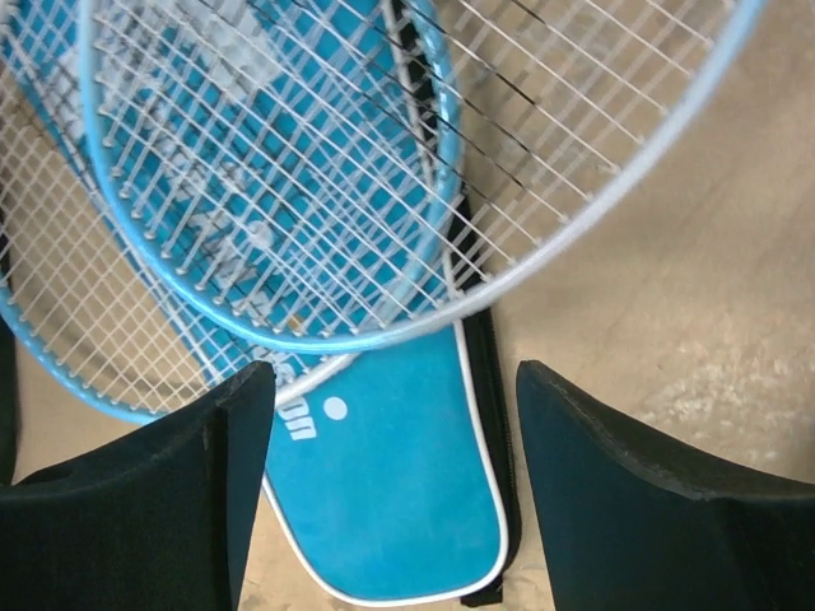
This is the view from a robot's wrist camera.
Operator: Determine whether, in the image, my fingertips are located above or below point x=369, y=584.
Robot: Above.
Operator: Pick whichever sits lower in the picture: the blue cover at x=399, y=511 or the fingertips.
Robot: The blue cover at x=399, y=511.
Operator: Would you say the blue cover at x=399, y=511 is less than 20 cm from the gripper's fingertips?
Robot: Yes.
